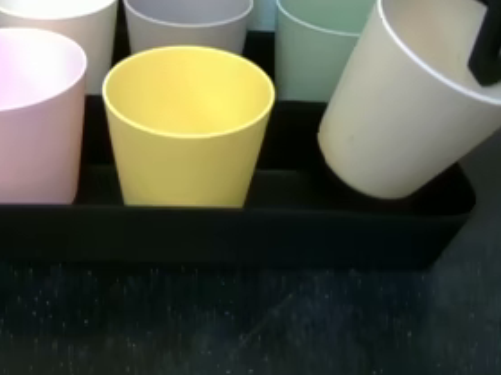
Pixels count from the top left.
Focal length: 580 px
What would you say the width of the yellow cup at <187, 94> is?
65 mm
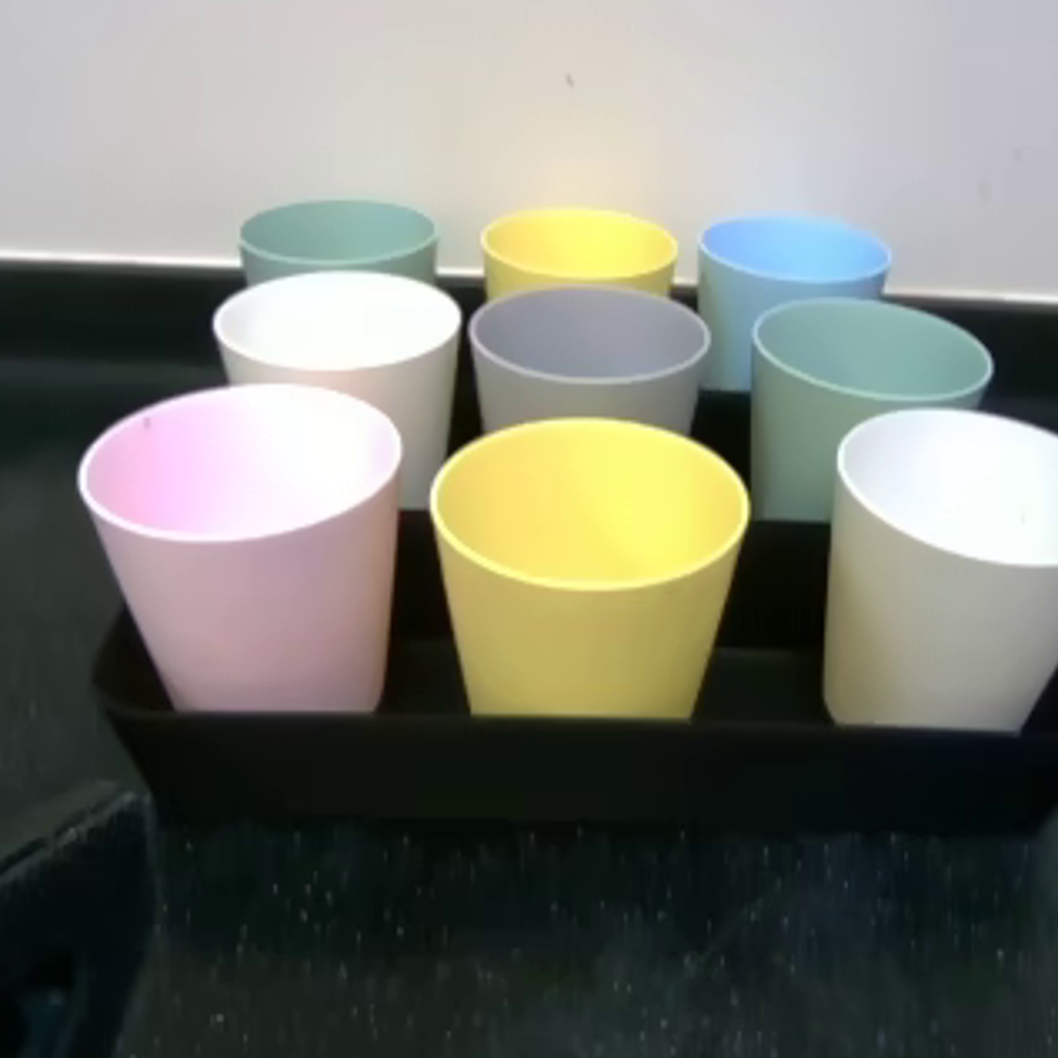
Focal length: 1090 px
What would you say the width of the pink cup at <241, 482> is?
64 mm
